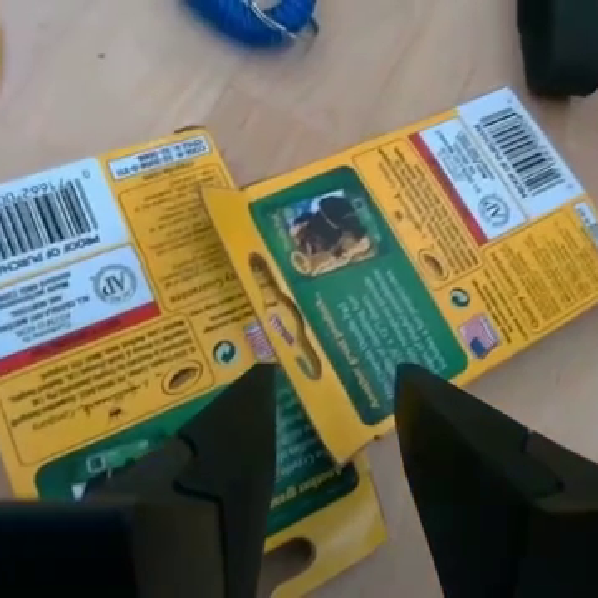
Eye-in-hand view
breadth of the yellow card pack at (424, 249) = 7.0 centimetres.
